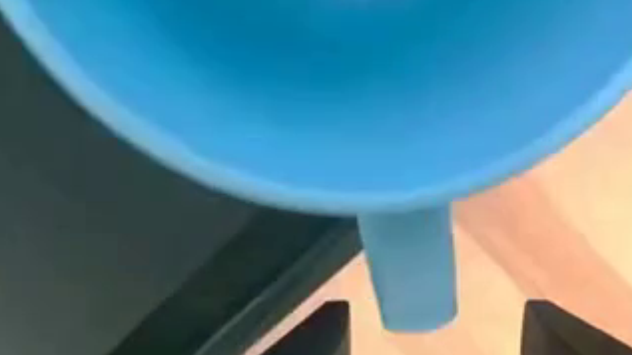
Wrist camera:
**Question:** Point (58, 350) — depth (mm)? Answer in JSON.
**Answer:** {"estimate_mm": 213}

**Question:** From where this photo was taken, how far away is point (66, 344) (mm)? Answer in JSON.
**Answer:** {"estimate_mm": 212}

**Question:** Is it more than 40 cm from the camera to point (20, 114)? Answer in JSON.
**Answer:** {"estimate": false}

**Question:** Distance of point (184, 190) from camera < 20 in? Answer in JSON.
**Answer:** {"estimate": true}

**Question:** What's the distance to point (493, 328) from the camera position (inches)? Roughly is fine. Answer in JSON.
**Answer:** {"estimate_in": 9}

